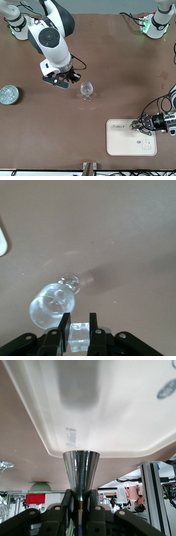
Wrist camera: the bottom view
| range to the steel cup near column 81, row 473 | 0.139 metres |
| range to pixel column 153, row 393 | 0.147 metres |
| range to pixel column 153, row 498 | 0.386 metres |
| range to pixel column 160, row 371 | 0.121 metres |
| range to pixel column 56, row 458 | 0.369 metres |
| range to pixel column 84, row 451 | 0.138 metres |
